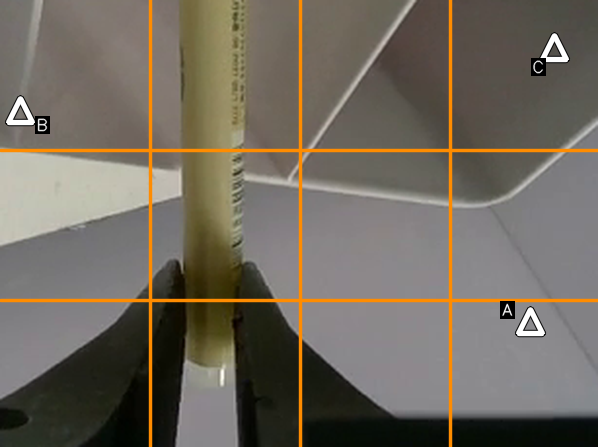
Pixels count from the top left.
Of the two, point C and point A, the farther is point A.
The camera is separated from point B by 129 mm.
